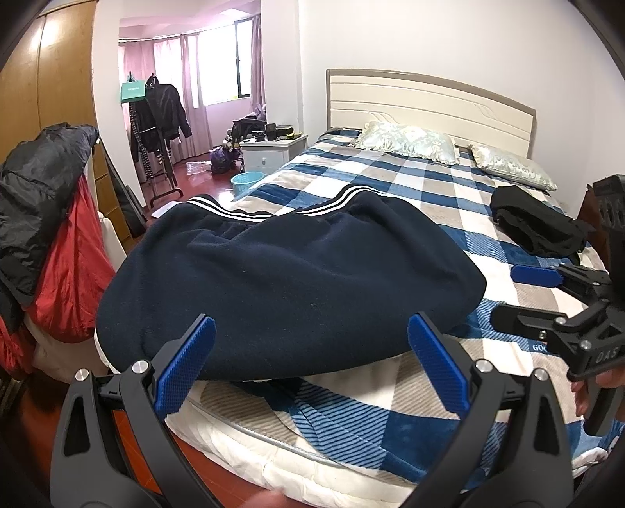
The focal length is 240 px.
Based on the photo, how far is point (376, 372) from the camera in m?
0.337

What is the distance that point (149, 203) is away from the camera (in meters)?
2.019

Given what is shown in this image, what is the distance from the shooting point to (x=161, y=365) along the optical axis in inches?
2.62

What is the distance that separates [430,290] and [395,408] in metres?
0.186

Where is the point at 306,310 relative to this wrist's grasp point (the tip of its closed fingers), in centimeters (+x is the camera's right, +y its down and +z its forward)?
(-0.4, 2.7, 12.5)

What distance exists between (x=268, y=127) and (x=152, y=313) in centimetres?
190.8

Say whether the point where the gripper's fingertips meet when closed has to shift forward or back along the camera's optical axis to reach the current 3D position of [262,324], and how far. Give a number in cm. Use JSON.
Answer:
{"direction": "forward", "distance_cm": 11.0}

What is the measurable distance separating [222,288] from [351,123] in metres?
1.901

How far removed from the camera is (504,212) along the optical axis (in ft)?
2.088

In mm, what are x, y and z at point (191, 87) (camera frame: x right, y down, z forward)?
(-1935, -2689, 2858)

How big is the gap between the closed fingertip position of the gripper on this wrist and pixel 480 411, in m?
0.100

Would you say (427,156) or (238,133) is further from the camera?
(238,133)

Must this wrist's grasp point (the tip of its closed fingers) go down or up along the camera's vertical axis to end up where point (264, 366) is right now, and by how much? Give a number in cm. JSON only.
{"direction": "down", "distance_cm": 8.0}

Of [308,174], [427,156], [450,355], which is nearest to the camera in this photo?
[450,355]

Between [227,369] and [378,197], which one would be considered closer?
[227,369]

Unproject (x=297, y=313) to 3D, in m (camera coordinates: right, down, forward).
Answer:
(-0.013, 0.065, 0.253)

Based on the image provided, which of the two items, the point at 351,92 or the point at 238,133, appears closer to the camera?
the point at 351,92

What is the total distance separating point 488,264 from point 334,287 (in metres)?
0.534

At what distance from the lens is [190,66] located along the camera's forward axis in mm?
2635

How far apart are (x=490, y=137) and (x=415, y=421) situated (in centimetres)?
200.1

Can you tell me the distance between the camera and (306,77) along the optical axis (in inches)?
66.66

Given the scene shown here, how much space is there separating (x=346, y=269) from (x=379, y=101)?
1803mm

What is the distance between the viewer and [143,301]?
226 mm

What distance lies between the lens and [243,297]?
0.263 meters

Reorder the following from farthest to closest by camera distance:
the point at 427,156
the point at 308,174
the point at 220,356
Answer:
the point at 427,156 → the point at 308,174 → the point at 220,356

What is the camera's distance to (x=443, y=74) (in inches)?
48.48

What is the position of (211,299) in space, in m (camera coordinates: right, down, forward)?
(-0.113, 0.054, 0.256)
